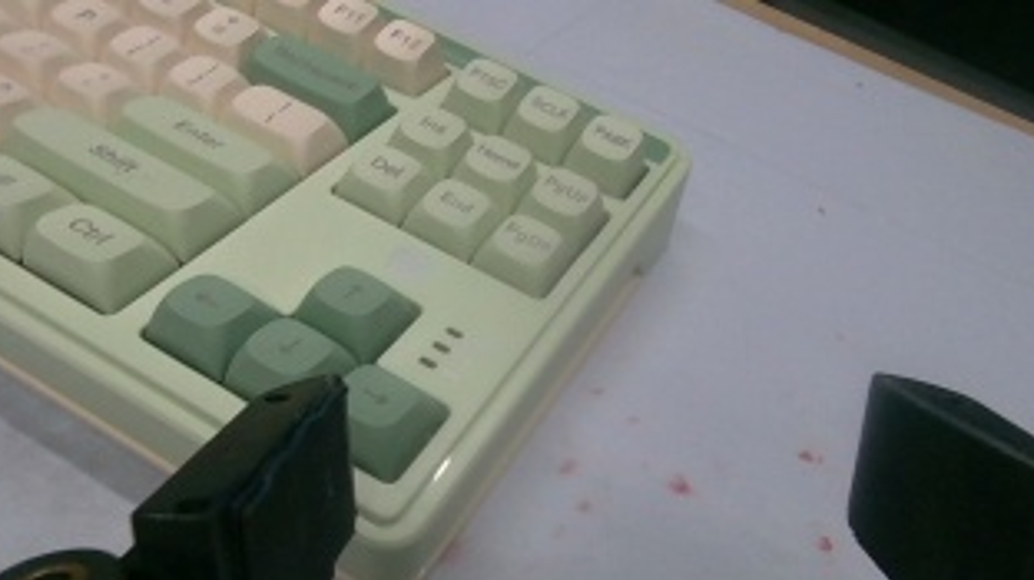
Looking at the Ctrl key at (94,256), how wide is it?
Approx. 2.3 cm.
